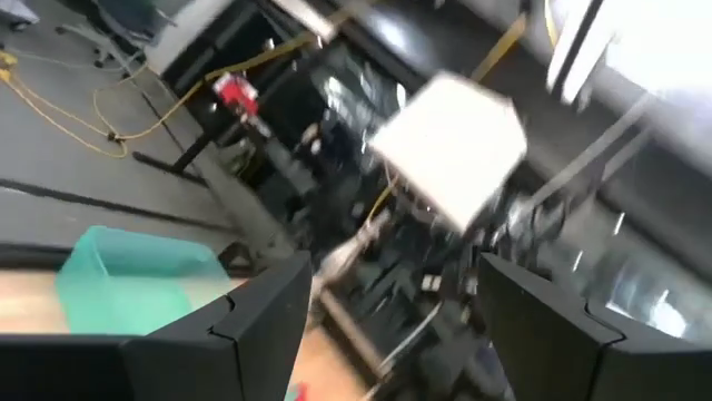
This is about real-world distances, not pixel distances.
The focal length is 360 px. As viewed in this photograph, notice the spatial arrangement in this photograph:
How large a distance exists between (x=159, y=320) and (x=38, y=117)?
2368mm

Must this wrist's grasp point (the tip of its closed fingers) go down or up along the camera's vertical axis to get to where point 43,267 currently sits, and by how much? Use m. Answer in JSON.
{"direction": "down", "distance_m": 0.047}

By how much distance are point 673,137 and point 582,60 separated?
1.852m

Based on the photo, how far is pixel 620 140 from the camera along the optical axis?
3139 mm

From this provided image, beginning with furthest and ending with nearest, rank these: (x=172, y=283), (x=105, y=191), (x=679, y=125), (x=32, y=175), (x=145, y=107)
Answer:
(x=145, y=107)
(x=679, y=125)
(x=105, y=191)
(x=32, y=175)
(x=172, y=283)

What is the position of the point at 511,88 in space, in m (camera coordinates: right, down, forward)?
(1.412, -1.075, 3.335)

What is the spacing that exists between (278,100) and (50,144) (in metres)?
2.140

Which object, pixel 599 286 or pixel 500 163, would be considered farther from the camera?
pixel 599 286

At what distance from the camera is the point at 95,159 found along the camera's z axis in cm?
219.6

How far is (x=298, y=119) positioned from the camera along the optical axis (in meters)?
3.740

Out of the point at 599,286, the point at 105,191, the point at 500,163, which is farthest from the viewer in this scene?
the point at 105,191

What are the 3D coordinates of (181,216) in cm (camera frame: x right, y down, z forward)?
(-124.4, 8.7, 251.3)

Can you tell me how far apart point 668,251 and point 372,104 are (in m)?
2.907

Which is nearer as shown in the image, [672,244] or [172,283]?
[172,283]

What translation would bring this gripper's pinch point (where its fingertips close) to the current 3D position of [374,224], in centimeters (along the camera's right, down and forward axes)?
(2.0, 2.2, 62.1)

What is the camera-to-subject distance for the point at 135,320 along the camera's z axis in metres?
0.412

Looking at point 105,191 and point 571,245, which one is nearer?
point 105,191

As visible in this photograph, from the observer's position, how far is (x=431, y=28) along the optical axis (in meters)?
3.518

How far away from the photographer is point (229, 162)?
369.1 cm

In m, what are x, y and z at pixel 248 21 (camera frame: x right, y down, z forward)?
(-1.208, -1.985, 3.897)

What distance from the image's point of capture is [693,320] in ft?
9.630

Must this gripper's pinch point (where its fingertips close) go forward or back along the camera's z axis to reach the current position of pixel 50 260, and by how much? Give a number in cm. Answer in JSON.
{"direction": "forward", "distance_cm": 26.1}

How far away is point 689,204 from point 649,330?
391.8cm

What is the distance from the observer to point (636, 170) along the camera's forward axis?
3085 millimetres

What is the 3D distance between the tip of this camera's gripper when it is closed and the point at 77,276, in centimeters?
38.2

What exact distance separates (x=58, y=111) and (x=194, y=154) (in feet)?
3.012

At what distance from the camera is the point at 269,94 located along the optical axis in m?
3.791
